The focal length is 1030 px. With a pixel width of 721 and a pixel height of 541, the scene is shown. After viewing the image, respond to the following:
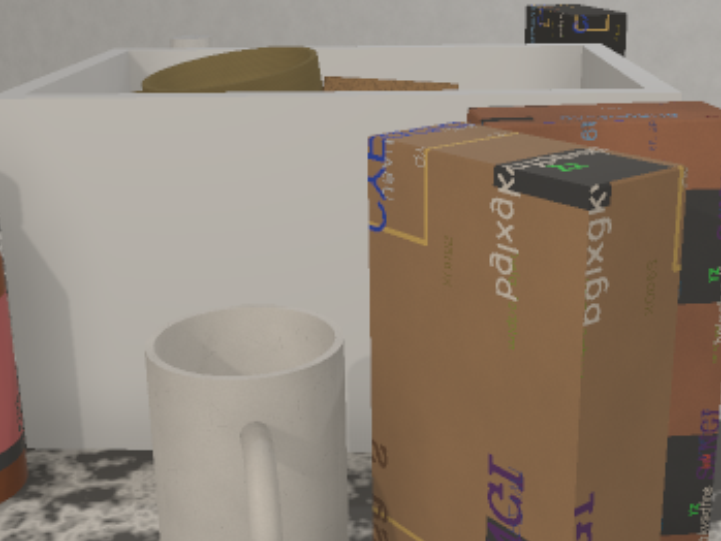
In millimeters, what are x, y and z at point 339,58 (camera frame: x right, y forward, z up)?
(-13, 619, 128)

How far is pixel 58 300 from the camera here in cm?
47.5

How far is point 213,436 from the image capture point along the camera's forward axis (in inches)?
13.04

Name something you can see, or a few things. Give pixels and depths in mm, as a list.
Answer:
- box [519,395]: 290 mm
- mug [213,478]: 336 mm

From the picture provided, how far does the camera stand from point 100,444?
498 millimetres

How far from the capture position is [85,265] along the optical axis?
0.469m

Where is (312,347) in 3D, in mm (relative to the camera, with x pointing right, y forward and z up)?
(-18, 381, -29)

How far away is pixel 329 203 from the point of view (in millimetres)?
454

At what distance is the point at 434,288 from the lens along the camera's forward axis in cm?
31.1

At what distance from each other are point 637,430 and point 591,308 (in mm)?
47

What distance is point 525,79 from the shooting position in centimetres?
61.7

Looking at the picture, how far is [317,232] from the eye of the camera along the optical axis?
18.05 inches
